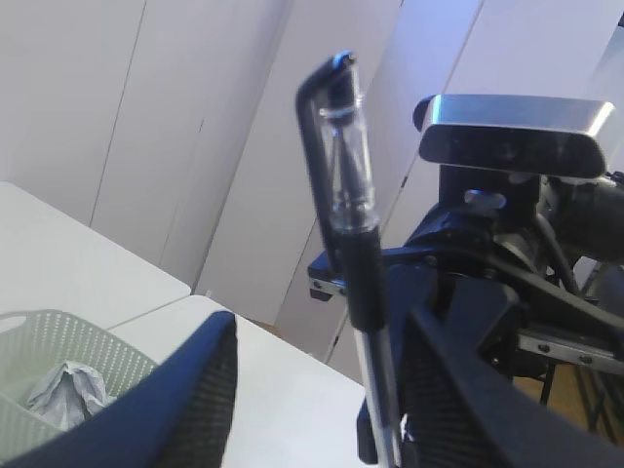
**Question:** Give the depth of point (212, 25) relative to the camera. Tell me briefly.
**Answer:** The distance from the camera to point (212, 25) is 1.64 m.

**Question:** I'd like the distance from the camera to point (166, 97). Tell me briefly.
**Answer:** From the viewpoint of this photo, point (166, 97) is 1.60 m away.

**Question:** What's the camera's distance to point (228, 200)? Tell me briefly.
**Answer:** The camera sees point (228, 200) at a depth of 2.21 m.

